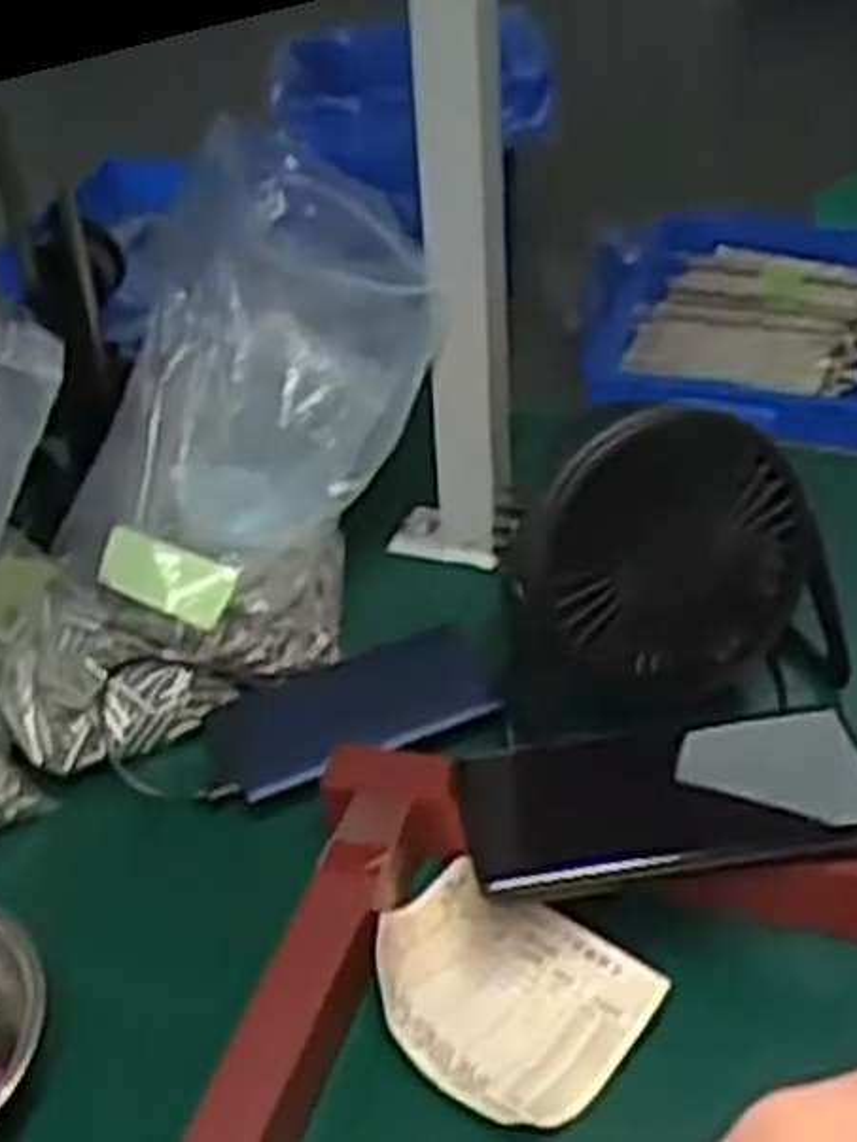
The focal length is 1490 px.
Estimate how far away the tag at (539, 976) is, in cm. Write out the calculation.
Edges: (378, 917), (622, 1062)
Physical span ≈ 10.9 cm
Apparent span = sqrt((622 - 378)^2 + (1062 - 917)^2) = 284 px
Depth = focal length * physical span / apparent span = 1490 * 10.9 / 284 = 57.2 cm
